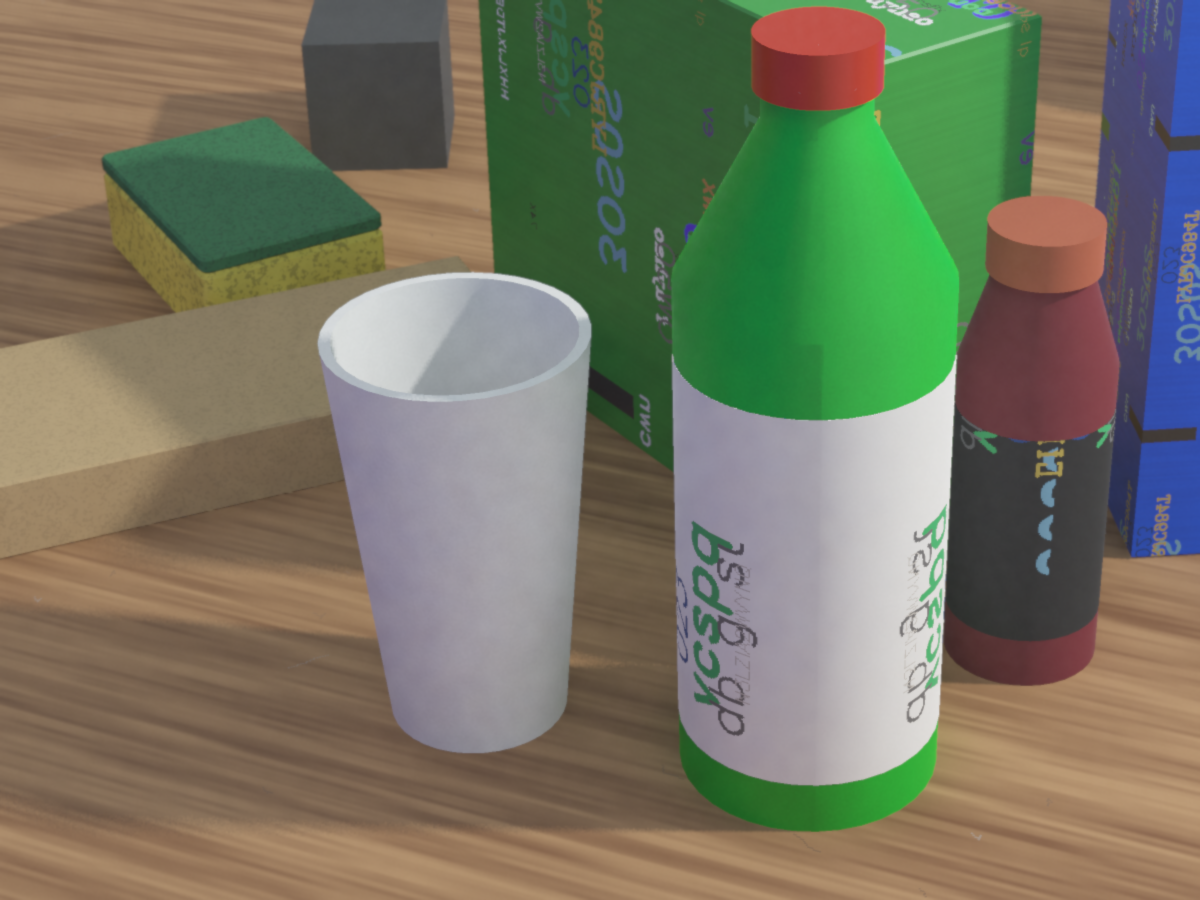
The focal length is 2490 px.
1. From where this photo was taken, how far away is the spot at pixel (862,368)? (Unit: m) No need to be exact.
0.56
2. Can you see whether the bottle @ (812,450) or the sponge @ (236,216) is farther from the camera?
sponge
3. How far into the scene is the block @ (379,84), counting from the camera? (Unit: m) No need to be exact.
0.97
4. From this vantage point, how far off is the cup @ (465,494)? (Unit: m) No need to be exact.
0.61
5. In terms of depth, which comes first from the camera: the spot at pixel (967,23) or the spot at pixel (203,198)?
spot at pixel (967,23)
6. How far is the spot at pixel (1035,366) from me, looking through this camera? (Unit: m) No need to be exact.
0.63
7. From where this photo was taken, how far away is the spot at pixel (882,513)? (Unit: m) No need to be exact.
0.59
